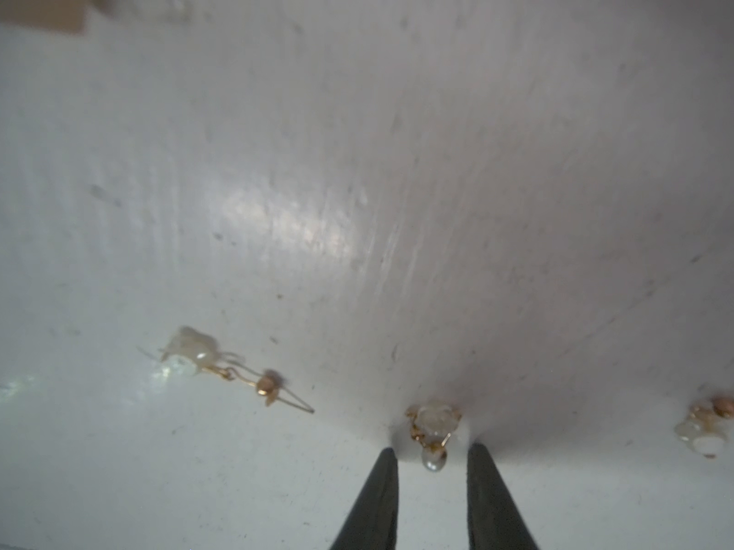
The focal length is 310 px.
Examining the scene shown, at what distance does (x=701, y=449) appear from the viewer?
3.02 inches

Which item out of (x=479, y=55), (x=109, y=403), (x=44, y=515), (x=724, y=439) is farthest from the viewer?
(x=44, y=515)

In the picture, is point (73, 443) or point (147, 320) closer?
point (147, 320)

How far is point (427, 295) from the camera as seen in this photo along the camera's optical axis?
0.066 meters

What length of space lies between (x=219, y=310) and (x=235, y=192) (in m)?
0.030

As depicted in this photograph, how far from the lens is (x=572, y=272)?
0.059 m

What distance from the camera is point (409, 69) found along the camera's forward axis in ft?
0.159

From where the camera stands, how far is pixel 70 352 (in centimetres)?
9.3

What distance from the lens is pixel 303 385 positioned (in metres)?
0.087

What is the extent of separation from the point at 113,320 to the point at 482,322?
0.091 meters

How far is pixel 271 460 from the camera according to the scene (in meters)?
0.109

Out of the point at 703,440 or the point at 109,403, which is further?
the point at 109,403

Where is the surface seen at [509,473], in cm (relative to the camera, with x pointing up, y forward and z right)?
(-6.0, 9.3, 4.6)

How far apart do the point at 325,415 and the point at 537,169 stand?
0.262 feet

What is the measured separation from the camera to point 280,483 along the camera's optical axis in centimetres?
11.5

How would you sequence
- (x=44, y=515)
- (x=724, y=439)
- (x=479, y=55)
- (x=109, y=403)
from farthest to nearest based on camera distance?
(x=44, y=515)
(x=109, y=403)
(x=724, y=439)
(x=479, y=55)

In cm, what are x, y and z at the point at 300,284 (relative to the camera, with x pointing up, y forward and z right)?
(-0.2, 7.0, -1.4)

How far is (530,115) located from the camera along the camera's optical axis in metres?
0.048

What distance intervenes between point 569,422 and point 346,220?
80mm

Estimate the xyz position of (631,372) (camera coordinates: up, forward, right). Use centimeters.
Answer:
(-2.2, 6.8, 6.5)

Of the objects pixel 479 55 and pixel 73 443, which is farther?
pixel 73 443

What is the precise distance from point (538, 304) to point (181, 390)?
99 mm
